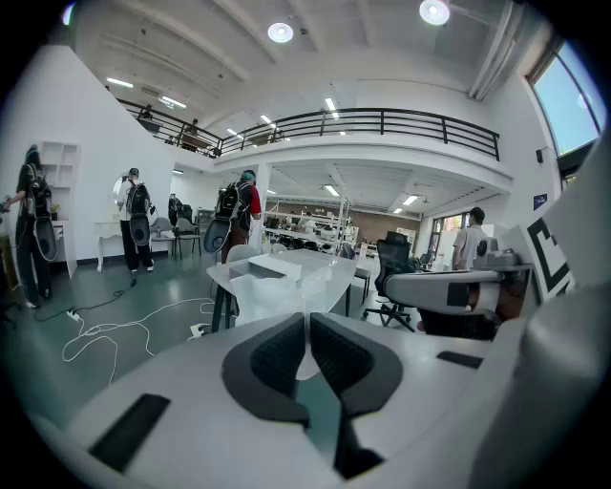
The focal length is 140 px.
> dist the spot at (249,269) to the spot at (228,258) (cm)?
around 28.6 cm
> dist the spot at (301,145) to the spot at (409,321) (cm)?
around 359.4 cm
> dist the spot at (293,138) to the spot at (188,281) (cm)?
around 377.1 cm
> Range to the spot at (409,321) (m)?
around 1.503 m
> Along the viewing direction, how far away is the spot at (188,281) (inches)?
around 68.2 in
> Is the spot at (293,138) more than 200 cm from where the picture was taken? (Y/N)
Y
